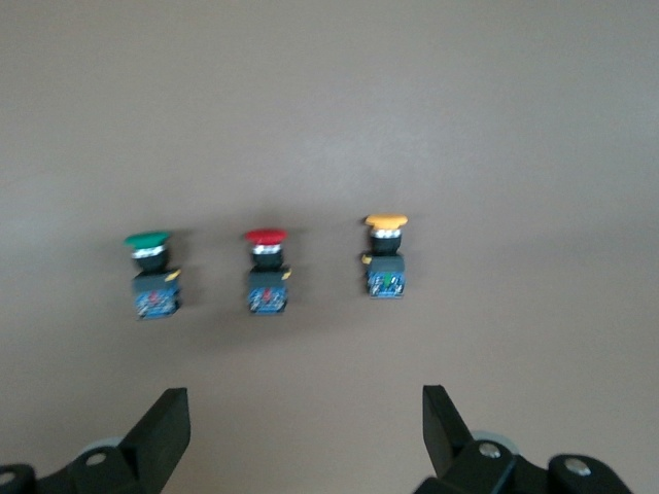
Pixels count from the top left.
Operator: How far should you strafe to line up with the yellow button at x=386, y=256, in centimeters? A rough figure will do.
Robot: Roughly 7 centimeters right for the yellow button at x=386, y=256.
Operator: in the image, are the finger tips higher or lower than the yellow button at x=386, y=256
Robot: The finger tips are lower in the image.
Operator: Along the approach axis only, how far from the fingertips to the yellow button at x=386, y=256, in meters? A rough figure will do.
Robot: Around 0.23 meters to go.
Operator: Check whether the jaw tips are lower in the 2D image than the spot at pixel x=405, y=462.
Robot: No.
